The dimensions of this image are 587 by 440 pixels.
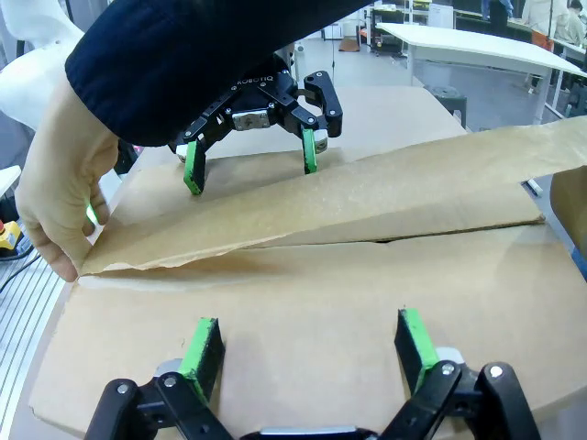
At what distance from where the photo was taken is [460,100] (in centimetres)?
176.5

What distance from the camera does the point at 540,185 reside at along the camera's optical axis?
1.701 m

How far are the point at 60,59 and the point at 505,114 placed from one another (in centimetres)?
297.9

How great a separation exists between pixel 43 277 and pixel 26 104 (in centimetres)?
33.1

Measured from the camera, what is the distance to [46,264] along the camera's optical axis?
0.545 m

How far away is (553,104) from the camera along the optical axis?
8.260 feet

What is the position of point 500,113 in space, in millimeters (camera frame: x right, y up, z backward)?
(1741, 961, -2315)

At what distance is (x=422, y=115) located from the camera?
581mm

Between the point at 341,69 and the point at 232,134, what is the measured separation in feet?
10.258

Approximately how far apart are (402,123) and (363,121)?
2.76 inches

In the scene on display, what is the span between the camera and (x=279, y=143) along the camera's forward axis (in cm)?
52.6

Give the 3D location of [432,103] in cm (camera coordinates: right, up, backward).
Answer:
(29.3, 26.2, -62.9)

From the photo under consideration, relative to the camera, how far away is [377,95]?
0.670 m

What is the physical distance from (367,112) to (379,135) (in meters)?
0.098

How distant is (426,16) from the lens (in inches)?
142.16

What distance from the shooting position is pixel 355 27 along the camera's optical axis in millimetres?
3946

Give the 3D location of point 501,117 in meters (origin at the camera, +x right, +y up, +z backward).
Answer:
(1.697, 0.895, -2.252)
